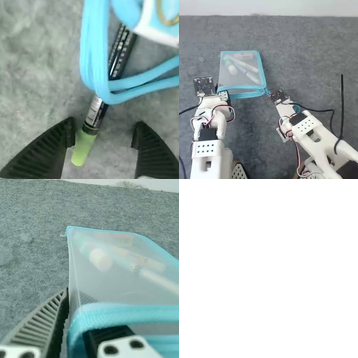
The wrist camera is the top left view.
**please estimate depth for the pen seen at (95, 112)
[cm]**
Approx. 11.6 centimeters.

**How far from the camera would you say pixel (79, 36) is in cm?**
Approx. 10.7 centimeters.

**Depth reading at pixel (133, 133) in cm?**
Approx. 12.3 centimeters.

**How far is the desk seen at (3, 56) from me, looking through this camera in cm?**
Approx. 11.1 centimeters.

**depth from camera for pixel (17, 57)
[cm]**
Approx. 11.1 centimeters.

